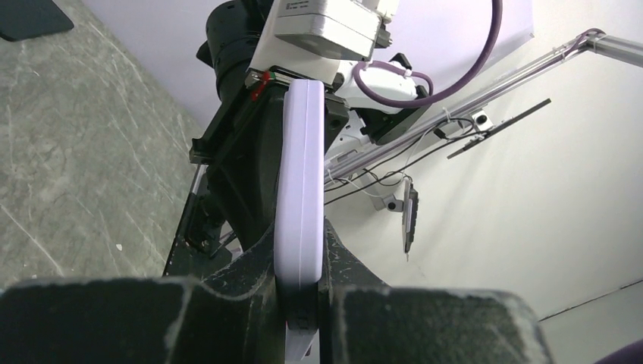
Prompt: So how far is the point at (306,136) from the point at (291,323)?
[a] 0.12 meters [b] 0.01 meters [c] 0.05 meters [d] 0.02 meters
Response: c

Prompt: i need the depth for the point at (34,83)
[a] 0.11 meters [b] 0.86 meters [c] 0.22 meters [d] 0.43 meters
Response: d

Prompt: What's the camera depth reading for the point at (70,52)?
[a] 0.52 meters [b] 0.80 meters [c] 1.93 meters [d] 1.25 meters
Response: a

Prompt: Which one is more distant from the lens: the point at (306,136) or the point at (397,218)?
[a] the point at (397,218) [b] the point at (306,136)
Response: a

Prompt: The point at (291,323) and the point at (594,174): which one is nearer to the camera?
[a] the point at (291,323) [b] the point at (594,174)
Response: a

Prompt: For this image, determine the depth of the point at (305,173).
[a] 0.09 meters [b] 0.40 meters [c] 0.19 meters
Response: a

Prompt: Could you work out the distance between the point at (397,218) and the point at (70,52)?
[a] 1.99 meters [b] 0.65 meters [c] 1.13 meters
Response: c

